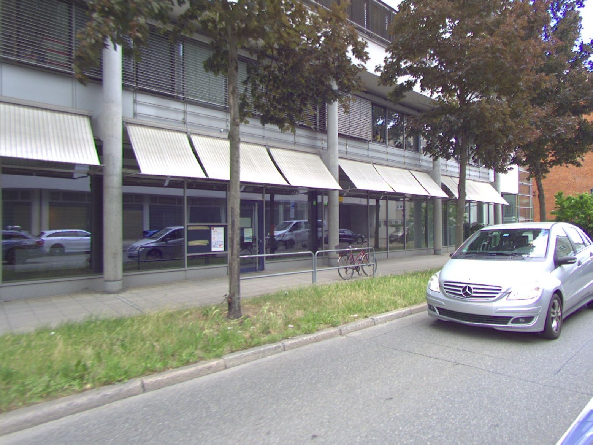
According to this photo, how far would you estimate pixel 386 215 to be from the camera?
55.4 ft

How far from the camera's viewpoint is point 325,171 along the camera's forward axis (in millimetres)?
13103

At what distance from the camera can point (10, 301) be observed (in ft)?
25.7

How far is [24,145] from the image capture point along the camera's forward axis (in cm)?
730

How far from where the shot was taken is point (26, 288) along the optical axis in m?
8.24

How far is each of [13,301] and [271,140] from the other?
792cm

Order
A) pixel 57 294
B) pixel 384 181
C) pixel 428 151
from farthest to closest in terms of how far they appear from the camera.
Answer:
pixel 384 181
pixel 428 151
pixel 57 294

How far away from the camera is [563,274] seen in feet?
17.7

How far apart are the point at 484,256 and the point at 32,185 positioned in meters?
27.2

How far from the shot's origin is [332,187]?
13.0 meters

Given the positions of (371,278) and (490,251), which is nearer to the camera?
(490,251)

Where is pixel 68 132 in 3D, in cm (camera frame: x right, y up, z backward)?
(-490, 185, -813)

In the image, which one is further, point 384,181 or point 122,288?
point 384,181

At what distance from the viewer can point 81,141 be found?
8187 mm

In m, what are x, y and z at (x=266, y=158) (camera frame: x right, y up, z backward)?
(-0.93, 1.94, -11.77)

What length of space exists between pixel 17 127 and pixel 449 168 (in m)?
18.9

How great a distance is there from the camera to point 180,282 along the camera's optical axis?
997 centimetres

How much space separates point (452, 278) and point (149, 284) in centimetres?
735

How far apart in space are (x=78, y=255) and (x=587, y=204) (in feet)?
83.8

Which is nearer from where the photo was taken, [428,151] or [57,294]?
[57,294]

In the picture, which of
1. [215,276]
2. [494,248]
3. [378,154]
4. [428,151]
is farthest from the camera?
[378,154]

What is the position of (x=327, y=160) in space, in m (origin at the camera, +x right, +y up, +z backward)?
(1.12, 2.18, -13.73)

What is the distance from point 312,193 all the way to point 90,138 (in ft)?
25.3
